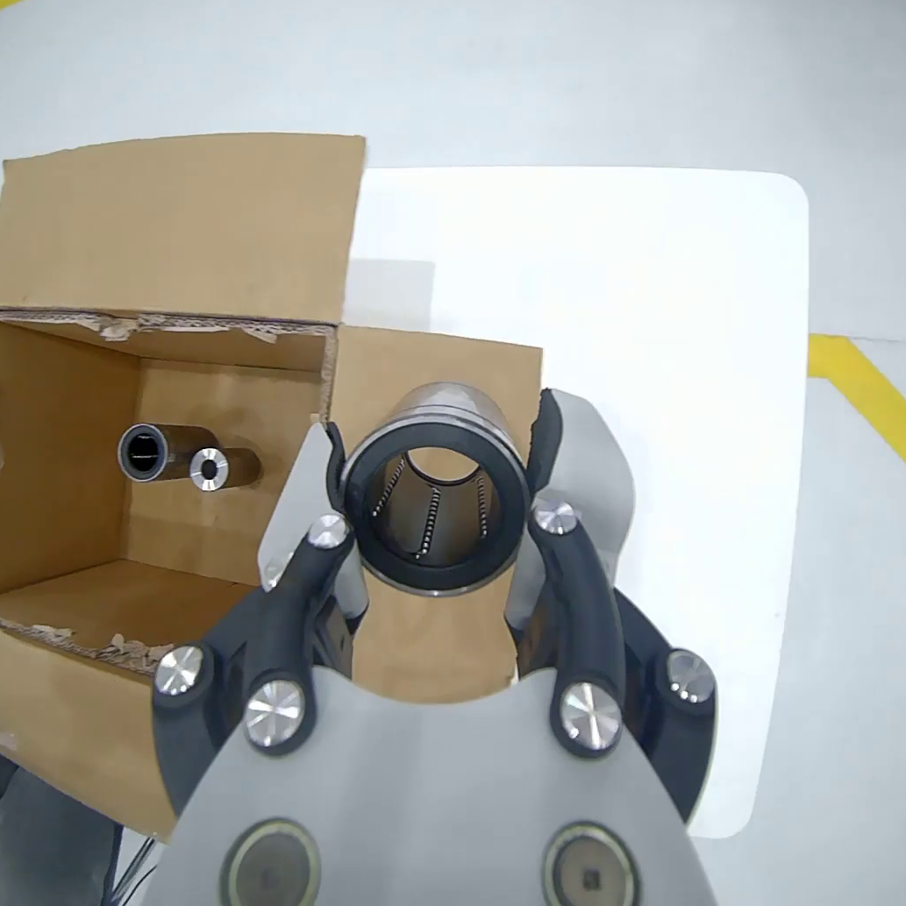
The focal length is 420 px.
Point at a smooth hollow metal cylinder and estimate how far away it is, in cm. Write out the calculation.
Position in the image: (152, 451)
Edge pixels: (166, 479), (169, 424)
Apparent span = sqrt((169 - 166)**2 + (479 - 424)**2) = 55 px
Real span ~ 4.9 cm
Distance = focal length * real span / apparent span = 420 * 4.9 / 55 = 37.4 cm
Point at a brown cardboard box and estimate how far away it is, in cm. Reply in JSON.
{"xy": [171, 280], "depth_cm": 26.1}
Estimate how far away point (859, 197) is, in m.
0.856
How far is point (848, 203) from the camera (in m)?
0.859
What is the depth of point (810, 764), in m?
0.787
